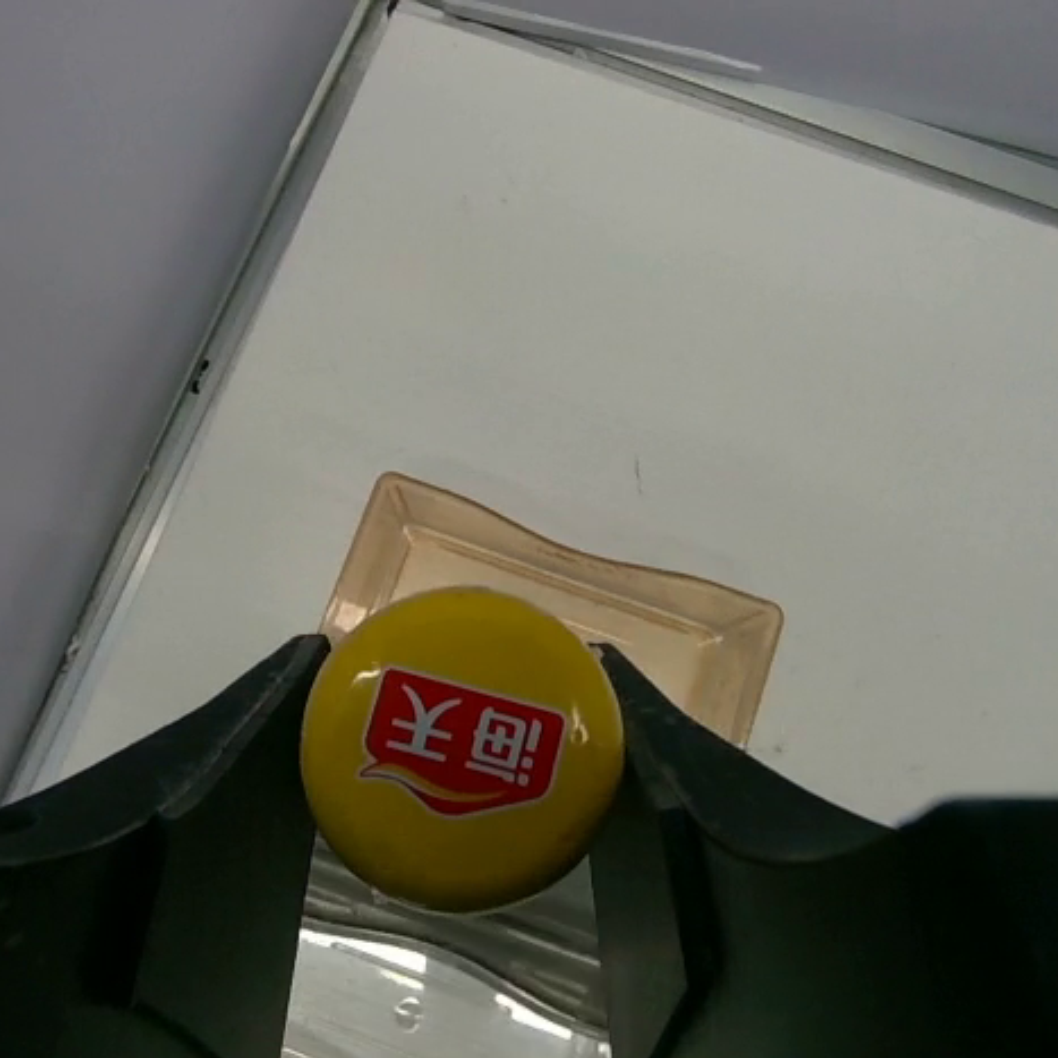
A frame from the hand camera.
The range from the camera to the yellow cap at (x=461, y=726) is 99 mm.
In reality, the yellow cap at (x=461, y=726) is 35 mm wide.
